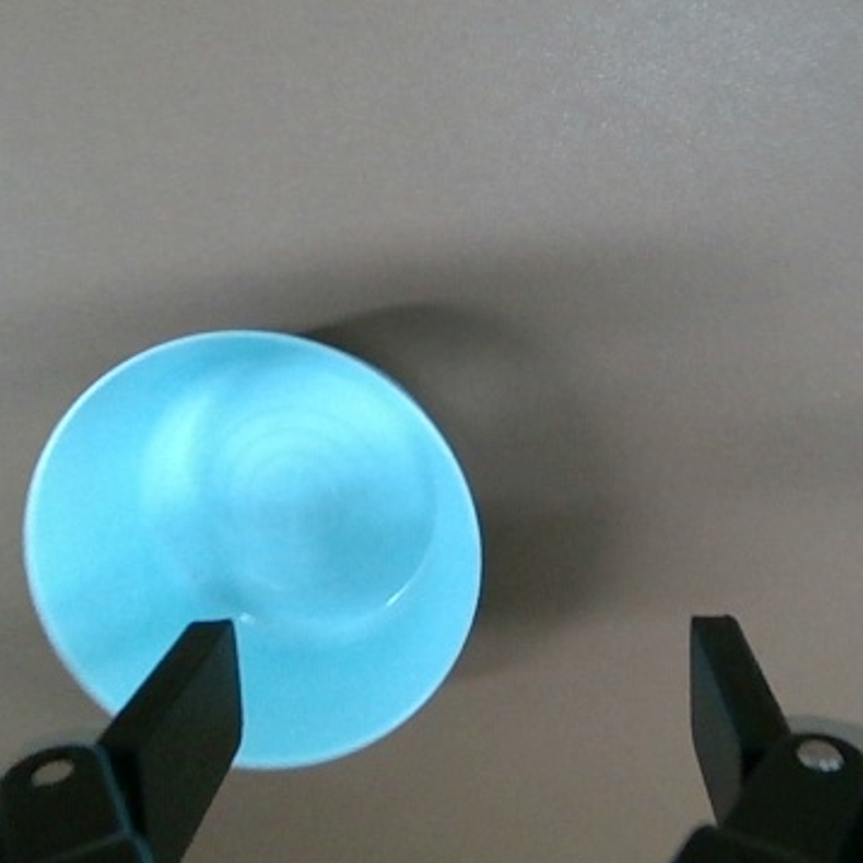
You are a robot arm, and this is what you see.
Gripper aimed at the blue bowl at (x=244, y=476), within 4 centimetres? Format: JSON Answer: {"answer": false}
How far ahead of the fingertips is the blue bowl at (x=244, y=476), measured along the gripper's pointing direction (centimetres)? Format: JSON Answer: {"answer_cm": 12.0}
